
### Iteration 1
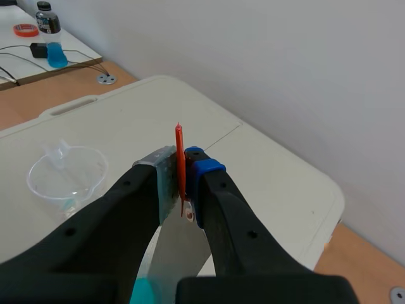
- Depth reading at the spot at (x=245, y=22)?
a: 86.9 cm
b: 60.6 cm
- b
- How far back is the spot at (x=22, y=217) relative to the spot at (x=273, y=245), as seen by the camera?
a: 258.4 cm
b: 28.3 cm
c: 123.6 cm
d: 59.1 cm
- b

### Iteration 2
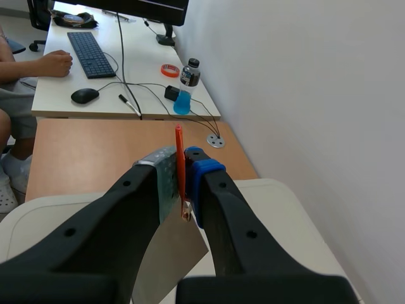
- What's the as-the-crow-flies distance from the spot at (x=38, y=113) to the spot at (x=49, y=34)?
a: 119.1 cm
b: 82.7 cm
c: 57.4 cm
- c
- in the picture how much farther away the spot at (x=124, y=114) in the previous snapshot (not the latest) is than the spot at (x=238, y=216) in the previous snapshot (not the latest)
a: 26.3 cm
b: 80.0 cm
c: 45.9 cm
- c
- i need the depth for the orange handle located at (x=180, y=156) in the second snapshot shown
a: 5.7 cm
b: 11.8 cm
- b
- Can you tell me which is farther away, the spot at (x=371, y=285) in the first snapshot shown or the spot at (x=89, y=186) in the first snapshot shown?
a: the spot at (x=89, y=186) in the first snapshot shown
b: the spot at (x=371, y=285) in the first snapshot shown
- b
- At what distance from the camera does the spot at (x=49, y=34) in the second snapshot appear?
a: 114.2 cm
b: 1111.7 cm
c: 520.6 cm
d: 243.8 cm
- a
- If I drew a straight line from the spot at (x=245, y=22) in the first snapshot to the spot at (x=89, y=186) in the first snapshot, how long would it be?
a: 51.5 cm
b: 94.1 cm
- a
